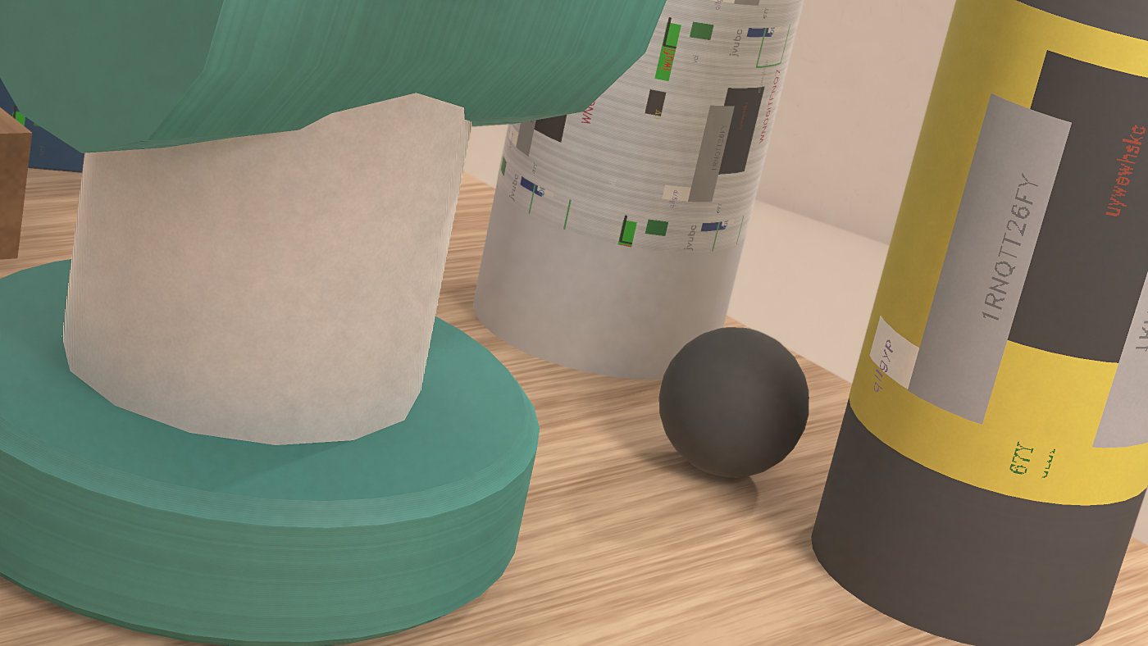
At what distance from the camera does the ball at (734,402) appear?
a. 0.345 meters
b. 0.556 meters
b
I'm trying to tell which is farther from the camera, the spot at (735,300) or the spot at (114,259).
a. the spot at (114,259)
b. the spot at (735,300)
b
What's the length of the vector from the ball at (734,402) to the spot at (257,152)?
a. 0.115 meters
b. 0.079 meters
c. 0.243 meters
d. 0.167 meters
d
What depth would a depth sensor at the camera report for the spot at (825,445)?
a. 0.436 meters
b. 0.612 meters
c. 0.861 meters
b
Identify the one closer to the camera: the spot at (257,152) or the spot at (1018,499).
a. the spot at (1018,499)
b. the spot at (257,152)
b
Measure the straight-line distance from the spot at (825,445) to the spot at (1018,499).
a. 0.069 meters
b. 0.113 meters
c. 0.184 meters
b
